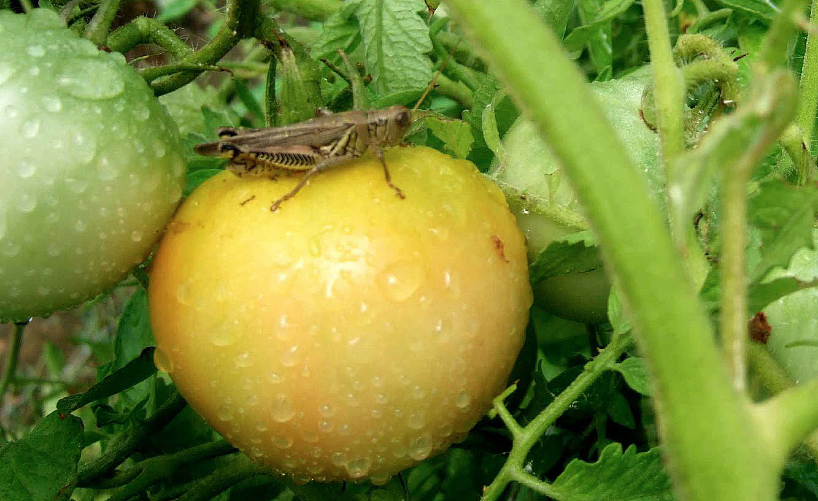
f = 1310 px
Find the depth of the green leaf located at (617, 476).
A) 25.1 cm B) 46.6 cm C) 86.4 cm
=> A)
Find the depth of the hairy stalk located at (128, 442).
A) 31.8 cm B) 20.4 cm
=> A)
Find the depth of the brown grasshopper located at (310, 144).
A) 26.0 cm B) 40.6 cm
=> A)
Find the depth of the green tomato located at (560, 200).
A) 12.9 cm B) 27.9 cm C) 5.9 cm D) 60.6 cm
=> B)
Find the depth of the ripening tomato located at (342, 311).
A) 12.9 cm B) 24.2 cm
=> B)
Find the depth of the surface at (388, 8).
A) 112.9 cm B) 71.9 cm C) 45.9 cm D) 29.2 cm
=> D)
